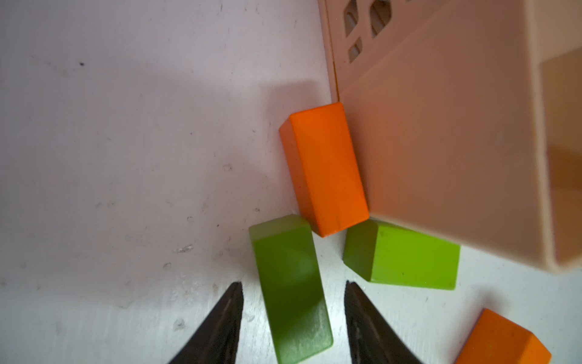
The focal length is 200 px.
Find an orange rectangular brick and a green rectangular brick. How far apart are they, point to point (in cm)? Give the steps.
Orange rectangular brick: at (324, 170), depth ≈ 10.2 cm
Green rectangular brick: at (292, 315), depth ≈ 9.9 cm
Offset across the image ≈ 6.8 cm
Depth offset = 10.2 − 9.9 = 0.3 cm
Distance = √(offset across the image² + depth offset²) = √(6.8² + 0.3²) = 6.8 cm
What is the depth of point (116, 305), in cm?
10.4
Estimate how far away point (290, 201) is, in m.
0.127
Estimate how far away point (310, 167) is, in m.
0.100
